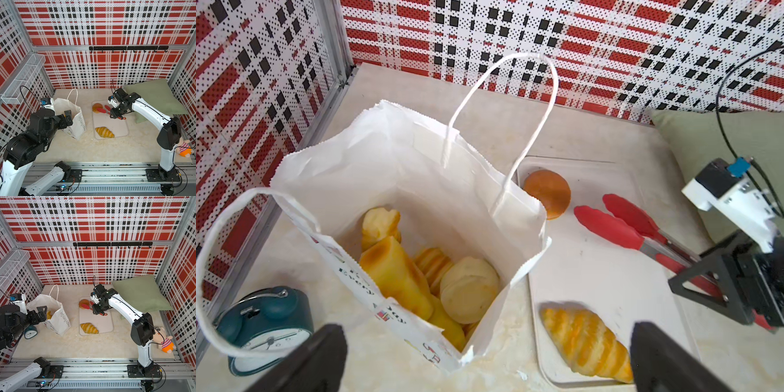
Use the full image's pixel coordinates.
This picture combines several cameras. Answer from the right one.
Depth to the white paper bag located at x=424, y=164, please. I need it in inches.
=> Estimated at 13.5 in.
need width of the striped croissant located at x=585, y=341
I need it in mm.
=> Around 77 mm across.
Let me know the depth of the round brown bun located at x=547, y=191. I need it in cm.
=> 54.7 cm, roughly.
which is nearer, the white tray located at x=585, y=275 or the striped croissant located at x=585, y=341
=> The closer one is the striped croissant.
